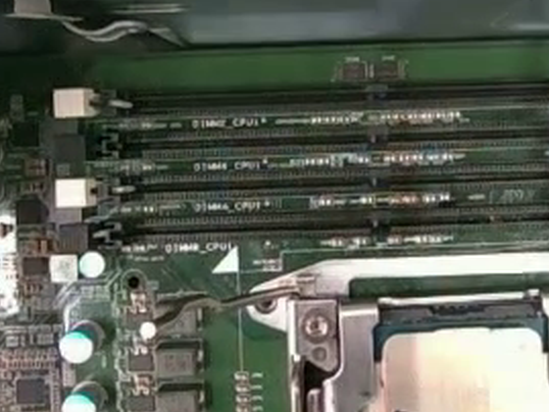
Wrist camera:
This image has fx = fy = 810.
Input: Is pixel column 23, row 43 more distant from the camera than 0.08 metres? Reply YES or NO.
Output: YES
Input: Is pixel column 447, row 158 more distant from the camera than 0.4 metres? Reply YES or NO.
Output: NO
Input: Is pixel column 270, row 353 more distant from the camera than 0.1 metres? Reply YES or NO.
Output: YES
